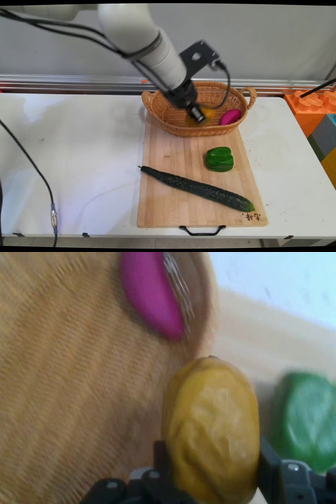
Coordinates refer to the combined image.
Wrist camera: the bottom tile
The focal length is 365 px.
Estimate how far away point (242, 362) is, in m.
0.367
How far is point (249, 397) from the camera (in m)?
0.165
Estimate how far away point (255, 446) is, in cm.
15.8
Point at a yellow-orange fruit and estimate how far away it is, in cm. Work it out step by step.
Location: (212, 431)
Opposite edges: (163, 437), (259, 434)
Apparent size = √((259 - 163)² + (437 - 434)²) = 96 px
Physical size ≈ 4.2 cm
Depth = focal length × physical size / apparent size = 365 × 4.2 / 96 = 16.0 cm
